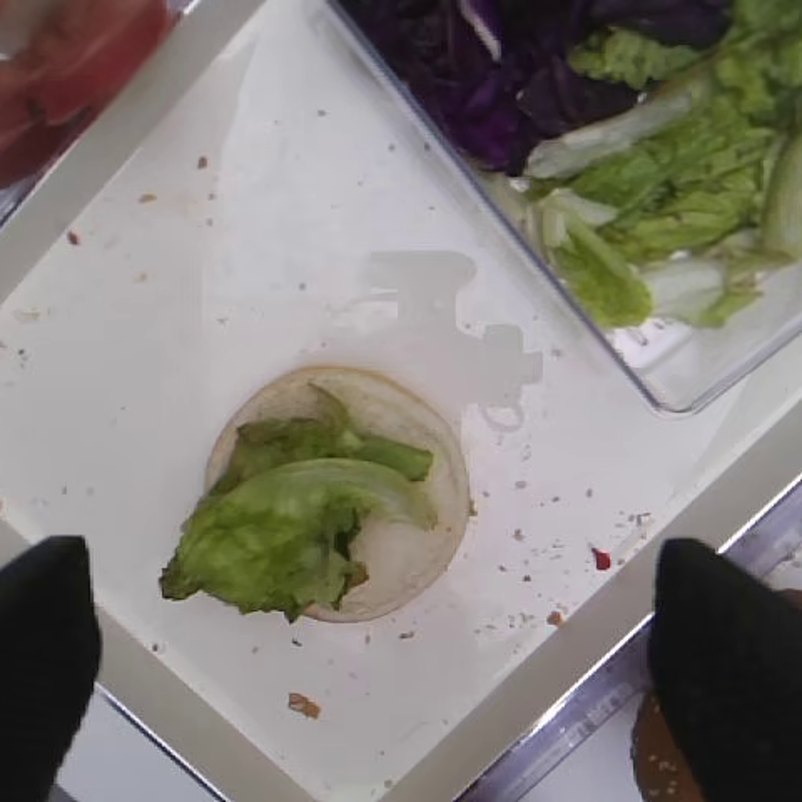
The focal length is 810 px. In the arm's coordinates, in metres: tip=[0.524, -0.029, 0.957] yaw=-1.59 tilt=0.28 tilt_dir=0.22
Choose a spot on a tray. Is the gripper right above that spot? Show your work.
Tray: pixel (55, 351)
Where the gripper would land: (403, 418)
Offset right in the picture ≈ -0.128 m
Offset up in the picture ≈ 0.021 m
Picture right, in the arm's axes = (cos(yaw), sin(yaw)) = (cos(-1.59), sin(-1.59)) = (-0.019, -1.000)
Picture up, in the arm's axes = (-sin(yaw), cos(yaw)) = (1.000, -0.019)
Move = offset right * picture right + offset up * picture up = -0.128 * (-0.019, -1.000) + 0.021 * (1.000, -0.019) = (0.023, 0.128) m
Target = tip + move = (0.524, -0.029) + (0.023, 0.128) = (0.547, 0.099) m
Length of the move = sqrt(0.023^2 + 0.128^2) = 0.130 m
Lined up (within 0.02 m)? 0.130 >= 0.02, so no
